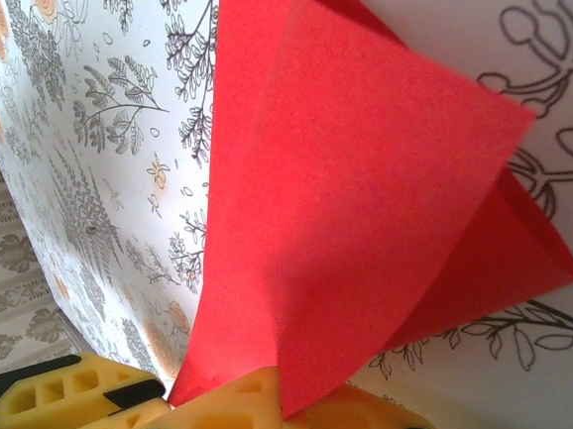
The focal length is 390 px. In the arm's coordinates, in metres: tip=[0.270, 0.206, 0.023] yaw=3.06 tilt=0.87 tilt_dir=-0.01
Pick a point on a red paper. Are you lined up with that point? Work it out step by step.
Red paper: at (372, 225)
Where the gripper would land if it went straight down: (321, 357)
Offset right in the image ≈ 0.015 m
Offset up in the image ≈ 0.046 m
Image right, in the arm's axes = (cos(yaw), sin(yaw)) = (cos(3.06), sin(3.06)) = (-0.997, 0.082)
Image up, in the arm's axes = (-sin(yaw), cos(yaw)) = (-0.082, -0.997)
Move = offset right × image right + offset up × image up = 0.015 × (-0.997, 0.082) + 0.046 × (-0.082, -0.997) = (-0.019, -0.045) m
Goal = tip + move = (0.270, 0.206) + (-0.019, -0.045) = (0.251, 0.161) m
Distance to move = √((-0.019)² + (-0.045)²) = 0.049 m
Lined up (within 0.02 m)? 0.049 ≥ 0.02, so no
